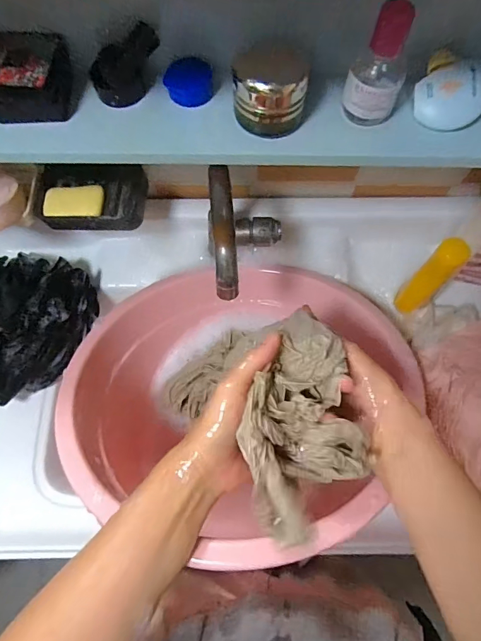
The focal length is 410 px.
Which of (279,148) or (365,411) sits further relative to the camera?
(279,148)

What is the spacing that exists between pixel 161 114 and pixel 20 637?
45.4 centimetres

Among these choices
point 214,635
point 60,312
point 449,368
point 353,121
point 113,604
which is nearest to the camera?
point 113,604

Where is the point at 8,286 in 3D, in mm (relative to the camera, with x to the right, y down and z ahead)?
(-316, -47, 557)

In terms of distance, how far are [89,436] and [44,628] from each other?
20.9cm

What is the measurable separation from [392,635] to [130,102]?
0.58 metres

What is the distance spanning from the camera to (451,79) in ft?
1.24

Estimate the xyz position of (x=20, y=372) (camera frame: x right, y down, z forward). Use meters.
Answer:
(-0.305, 0.072, 0.567)

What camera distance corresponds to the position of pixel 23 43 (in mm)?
375

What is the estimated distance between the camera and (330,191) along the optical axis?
0.63 m

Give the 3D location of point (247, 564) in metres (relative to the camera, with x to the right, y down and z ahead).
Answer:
(0.006, 0.217, 0.363)

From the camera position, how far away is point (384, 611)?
41.6 cm

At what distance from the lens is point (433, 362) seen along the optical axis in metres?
0.52

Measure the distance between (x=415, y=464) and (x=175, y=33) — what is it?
441mm

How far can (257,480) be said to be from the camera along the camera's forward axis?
0.31m

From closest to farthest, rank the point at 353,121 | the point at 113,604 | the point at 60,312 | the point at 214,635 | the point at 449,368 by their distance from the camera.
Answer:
1. the point at 113,604
2. the point at 214,635
3. the point at 353,121
4. the point at 449,368
5. the point at 60,312

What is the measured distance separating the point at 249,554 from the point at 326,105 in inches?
16.92

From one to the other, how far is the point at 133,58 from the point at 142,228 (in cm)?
31.3

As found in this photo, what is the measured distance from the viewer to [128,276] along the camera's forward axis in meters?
0.65

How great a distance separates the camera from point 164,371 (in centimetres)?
62.2

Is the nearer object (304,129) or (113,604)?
(113,604)

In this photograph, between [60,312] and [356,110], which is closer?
[356,110]

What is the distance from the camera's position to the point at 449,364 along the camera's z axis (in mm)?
512
